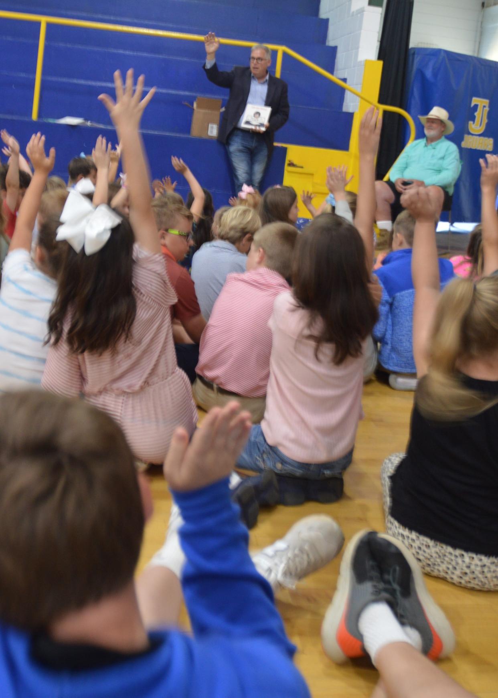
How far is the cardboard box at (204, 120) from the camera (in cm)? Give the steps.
Edges: (208, 97), (204, 138)
Physical size ≈ 38.8 cm
Size in pixels = √((208 − 204)² + (138 − 97)²) = 41 px
Focal length ≈ 680 px
Depth = focal length × physical size / size in pixels = 680 × 38.8 / 41 = 643.5 cm
